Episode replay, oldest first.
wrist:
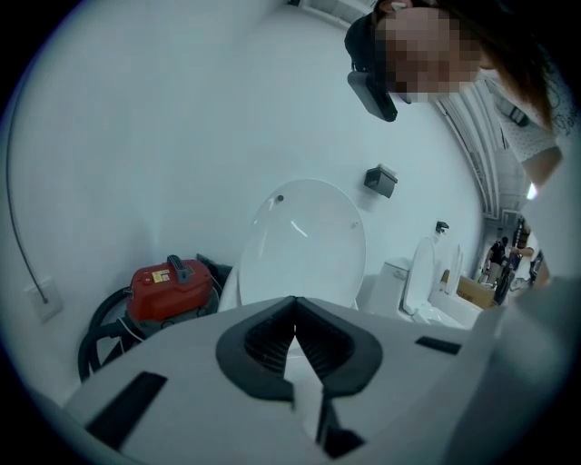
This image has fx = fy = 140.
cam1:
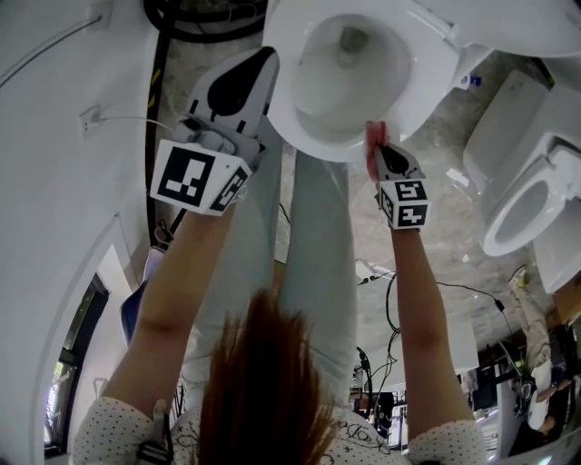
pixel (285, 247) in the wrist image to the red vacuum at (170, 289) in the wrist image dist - 0.359 m
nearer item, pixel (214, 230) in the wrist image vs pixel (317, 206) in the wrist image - Pixel (317, 206) in the wrist image
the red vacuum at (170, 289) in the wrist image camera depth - 0.300 m
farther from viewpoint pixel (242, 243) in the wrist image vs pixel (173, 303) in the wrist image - Pixel (242, 243) in the wrist image
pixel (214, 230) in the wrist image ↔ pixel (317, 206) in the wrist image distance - 0.529 m
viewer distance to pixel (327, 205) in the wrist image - 0.392 m
